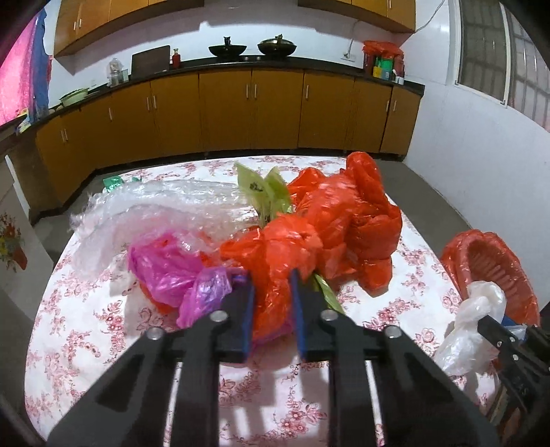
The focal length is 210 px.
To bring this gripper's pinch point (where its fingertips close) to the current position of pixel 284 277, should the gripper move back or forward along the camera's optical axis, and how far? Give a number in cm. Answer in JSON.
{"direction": "back", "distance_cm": 1.9}

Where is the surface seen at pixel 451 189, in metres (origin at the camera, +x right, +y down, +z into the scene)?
(1.462, -0.286, 1.266)

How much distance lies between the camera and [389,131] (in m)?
1.594

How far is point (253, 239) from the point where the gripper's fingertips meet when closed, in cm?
2.8

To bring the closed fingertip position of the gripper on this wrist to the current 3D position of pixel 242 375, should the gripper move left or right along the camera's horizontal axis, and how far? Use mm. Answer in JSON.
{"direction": "left", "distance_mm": 24}

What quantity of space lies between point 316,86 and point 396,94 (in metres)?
0.749

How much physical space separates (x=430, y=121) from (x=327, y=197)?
6.612ft

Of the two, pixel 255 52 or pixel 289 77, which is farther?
pixel 255 52

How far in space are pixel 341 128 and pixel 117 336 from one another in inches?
71.94

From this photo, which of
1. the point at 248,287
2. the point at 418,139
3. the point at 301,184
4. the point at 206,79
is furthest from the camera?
the point at 418,139

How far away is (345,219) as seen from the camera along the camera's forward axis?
0.520 feet

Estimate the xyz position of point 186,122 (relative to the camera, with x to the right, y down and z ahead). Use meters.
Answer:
(-0.657, -0.771, 1.361)

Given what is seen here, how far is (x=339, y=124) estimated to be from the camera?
5.051ft

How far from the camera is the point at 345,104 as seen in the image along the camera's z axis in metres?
1.419

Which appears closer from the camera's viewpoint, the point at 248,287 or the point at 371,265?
the point at 248,287

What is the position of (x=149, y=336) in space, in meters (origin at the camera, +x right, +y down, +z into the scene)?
(-0.046, 0.042, 0.060)

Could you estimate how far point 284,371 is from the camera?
0.135m

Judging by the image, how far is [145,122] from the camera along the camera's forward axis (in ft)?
4.199

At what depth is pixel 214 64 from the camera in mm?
1116

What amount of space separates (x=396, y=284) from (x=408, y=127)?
2041mm

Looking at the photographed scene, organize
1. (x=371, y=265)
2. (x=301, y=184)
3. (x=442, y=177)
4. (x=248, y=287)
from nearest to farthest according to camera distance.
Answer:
(x=248, y=287), (x=371, y=265), (x=301, y=184), (x=442, y=177)

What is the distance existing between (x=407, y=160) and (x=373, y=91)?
0.822m

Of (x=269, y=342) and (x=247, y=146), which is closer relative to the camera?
(x=269, y=342)

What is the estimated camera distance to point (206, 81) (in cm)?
118.7

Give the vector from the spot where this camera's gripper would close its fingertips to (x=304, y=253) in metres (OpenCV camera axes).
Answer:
(0.019, -0.017, -0.002)

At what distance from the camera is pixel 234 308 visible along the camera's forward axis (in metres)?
0.084

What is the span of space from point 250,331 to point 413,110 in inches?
86.45
